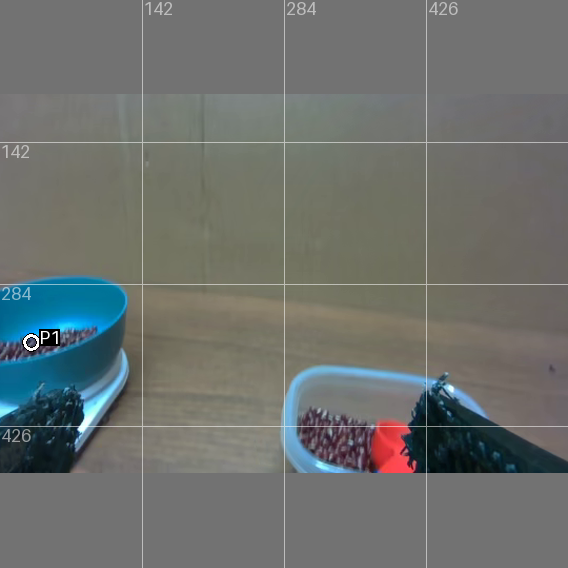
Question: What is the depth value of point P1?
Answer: 38.5 centimeters.

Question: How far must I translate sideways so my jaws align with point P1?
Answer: 25.1 centimeters to the left.

